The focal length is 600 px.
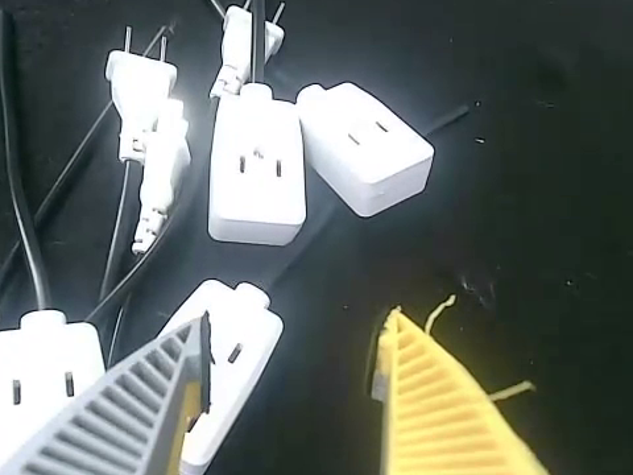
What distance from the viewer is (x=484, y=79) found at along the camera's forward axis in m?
0.282

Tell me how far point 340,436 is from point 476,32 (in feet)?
0.688

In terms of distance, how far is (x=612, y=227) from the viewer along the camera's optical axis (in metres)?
0.250

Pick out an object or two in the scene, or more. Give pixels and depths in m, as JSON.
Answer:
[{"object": "angled socket", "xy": [367, 145], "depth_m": 0.209}, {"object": "square socket", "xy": [255, 173], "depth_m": 0.197}, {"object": "white socket block", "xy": [239, 358], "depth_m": 0.163}, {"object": "loose plug", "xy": [147, 81], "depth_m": 0.210}]

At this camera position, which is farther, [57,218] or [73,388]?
[57,218]

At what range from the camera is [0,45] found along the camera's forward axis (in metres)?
0.223

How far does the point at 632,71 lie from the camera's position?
0.309 meters

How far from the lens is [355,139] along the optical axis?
211 mm

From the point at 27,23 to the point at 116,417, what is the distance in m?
0.201

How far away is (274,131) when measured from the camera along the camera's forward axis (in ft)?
0.683

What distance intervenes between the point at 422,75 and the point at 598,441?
0.531 ft

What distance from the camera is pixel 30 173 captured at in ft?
0.658

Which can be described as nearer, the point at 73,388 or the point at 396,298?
the point at 73,388

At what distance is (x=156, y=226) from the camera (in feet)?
0.618

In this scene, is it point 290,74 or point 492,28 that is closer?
point 290,74

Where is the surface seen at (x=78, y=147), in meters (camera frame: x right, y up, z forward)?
(-0.085, 0.032, 0.210)

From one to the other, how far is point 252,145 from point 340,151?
0.031 meters

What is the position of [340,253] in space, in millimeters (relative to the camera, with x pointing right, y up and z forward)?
(9, -6, 213)
